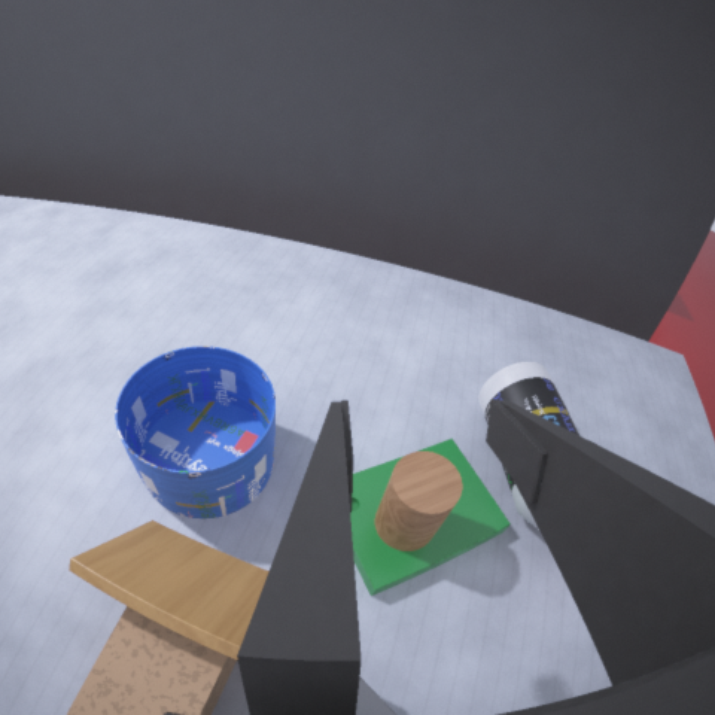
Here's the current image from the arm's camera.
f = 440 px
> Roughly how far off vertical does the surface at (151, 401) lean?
2°
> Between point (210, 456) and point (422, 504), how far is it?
14 cm
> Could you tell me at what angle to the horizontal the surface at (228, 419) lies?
0°
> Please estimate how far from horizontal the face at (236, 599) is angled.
46°
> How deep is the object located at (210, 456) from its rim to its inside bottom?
5 cm
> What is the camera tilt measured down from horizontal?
43°
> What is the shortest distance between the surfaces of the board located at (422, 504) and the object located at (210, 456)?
3 cm
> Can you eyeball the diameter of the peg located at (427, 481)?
4 cm
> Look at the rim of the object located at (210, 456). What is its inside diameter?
9 cm
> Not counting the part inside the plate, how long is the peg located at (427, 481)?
5 cm
